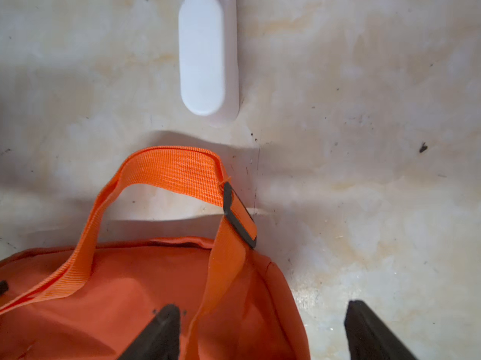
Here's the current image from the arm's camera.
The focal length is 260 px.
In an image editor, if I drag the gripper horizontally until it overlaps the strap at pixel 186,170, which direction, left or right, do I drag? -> left
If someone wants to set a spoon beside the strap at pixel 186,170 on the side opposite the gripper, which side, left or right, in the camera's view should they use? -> left
